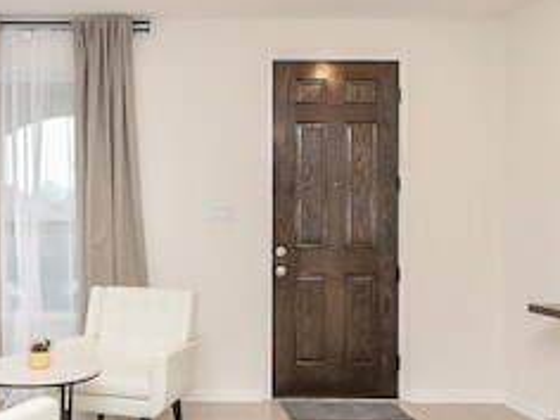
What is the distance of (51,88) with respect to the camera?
4.50m

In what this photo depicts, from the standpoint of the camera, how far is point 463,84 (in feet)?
16.8

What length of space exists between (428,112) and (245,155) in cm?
136

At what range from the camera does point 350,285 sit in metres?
4.94

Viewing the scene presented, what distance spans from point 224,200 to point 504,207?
200 cm

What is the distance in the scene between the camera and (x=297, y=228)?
4.87m

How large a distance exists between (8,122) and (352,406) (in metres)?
3.12

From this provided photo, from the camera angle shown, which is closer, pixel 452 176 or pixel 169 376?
pixel 169 376

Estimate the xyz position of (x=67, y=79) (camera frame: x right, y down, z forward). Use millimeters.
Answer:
(-1516, -926, 4528)

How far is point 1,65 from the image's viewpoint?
14.6 feet

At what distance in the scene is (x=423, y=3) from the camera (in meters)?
4.71

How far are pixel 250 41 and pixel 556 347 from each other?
9.32ft

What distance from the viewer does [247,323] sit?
15.8 feet

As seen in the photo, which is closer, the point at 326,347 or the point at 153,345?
the point at 153,345

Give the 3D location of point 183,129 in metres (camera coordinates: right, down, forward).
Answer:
(-0.71, -0.58, 4.74)

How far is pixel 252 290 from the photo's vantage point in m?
4.81

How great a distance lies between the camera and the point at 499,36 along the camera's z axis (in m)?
5.16

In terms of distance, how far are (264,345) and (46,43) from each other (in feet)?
8.70

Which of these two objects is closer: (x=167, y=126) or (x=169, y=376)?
(x=169, y=376)

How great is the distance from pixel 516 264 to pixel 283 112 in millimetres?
1910

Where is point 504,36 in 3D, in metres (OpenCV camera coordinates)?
(1.55, -1.25, 5.15)
